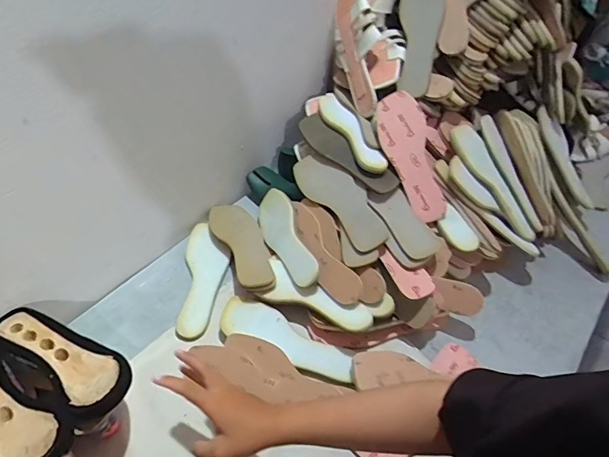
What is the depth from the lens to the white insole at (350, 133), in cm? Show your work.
Edge pixels: (322, 96), (382, 173)
Physical size parallel to the image plane ~ 18.8 cm
Size in the image = sqrt((382 - 322)**2 + (173 - 96)**2) = 98 px
Focal length ~ 410 px
Depth = focal length * physical size / size in the image = 410 * 18.8 / 98 = 78.7 cm
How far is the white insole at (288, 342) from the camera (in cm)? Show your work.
Edge pixels: (222, 310), (352, 369)
Physical size parallel to the image plane ~ 23.2 cm
Size in the image = sqrt((352 - 222)**2 + (369 - 310)**2) = 143 px
Depth = focal length * physical size / size in the image = 410 * 23.2 / 143 = 66.5 cm
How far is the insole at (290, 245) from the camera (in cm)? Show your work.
Edge pixels: (266, 193), (307, 287)
Physical size parallel to the image plane ~ 18.9 cm
Size in the image = sqrt((307 - 266)**2 + (287 - 193)**2) = 103 px
Depth = focal length * physical size / size in the image = 410 * 18.9 / 103 = 75.2 cm
